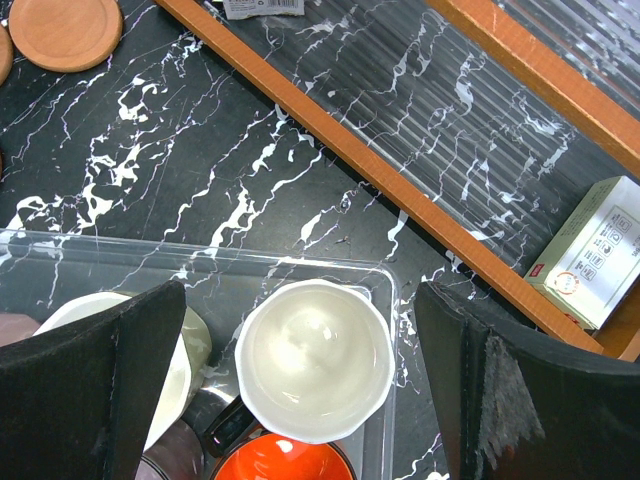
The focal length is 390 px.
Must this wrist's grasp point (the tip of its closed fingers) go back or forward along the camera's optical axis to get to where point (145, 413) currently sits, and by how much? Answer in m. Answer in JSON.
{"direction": "back", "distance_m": 0.036}

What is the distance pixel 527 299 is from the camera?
30.9 cm

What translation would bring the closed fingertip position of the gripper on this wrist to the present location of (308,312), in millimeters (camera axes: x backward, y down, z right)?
(-74, 22, 1)

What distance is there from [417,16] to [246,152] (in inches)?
8.11

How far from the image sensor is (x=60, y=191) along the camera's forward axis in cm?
31.8

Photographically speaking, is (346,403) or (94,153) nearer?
(346,403)

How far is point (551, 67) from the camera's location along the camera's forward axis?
18.8cm

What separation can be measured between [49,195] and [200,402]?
0.207m

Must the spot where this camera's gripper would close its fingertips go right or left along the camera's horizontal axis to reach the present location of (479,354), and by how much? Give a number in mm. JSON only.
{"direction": "right", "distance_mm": 46}

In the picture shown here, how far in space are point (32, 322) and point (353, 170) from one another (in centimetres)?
28.0

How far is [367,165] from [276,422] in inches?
7.87

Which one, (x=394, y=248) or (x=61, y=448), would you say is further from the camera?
(x=394, y=248)

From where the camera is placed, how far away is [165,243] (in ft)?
1.037

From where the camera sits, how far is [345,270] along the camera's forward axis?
322 millimetres

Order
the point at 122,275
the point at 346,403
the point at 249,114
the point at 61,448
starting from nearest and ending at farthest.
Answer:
1. the point at 61,448
2. the point at 346,403
3. the point at 122,275
4. the point at 249,114

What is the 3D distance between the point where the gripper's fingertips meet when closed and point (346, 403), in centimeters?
9.8

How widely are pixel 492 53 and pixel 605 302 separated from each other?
218 mm

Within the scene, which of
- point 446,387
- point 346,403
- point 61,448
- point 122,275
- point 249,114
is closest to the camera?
point 61,448

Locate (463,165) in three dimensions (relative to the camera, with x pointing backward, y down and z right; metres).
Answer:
(-0.346, -0.069, 0.126)

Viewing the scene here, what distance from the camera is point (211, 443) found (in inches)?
8.20

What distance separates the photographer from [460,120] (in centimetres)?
35.2

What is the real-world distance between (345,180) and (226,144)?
10.6 centimetres

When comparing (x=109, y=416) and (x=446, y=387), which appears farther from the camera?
(x=446, y=387)

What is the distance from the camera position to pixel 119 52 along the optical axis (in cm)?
33.7

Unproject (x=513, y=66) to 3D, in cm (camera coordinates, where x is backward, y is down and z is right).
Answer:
(-19.0, -8.7, 9.4)

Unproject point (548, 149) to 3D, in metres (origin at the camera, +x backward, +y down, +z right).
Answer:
(-0.354, -0.086, 0.207)

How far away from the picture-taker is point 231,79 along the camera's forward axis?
0.342 metres
